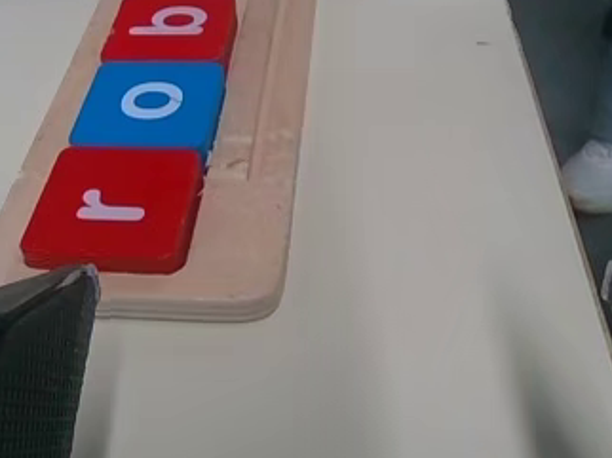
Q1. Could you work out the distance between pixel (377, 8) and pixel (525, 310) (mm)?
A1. Around 108 millimetres.

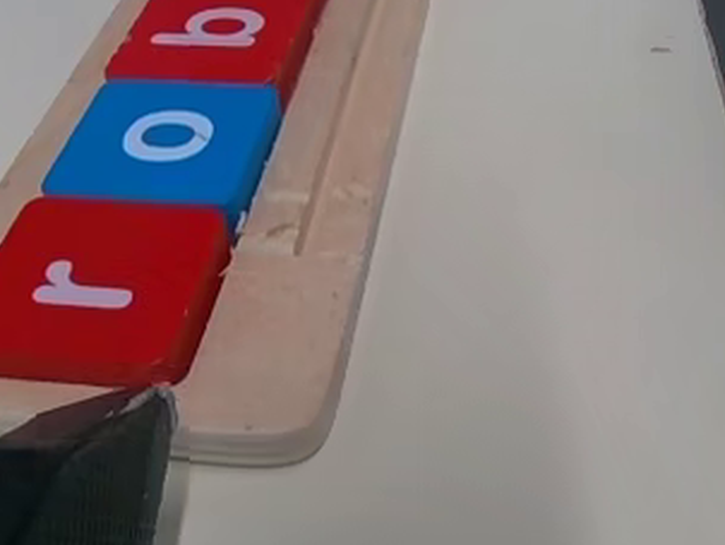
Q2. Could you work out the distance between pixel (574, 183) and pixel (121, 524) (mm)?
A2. Around 94 millimetres.

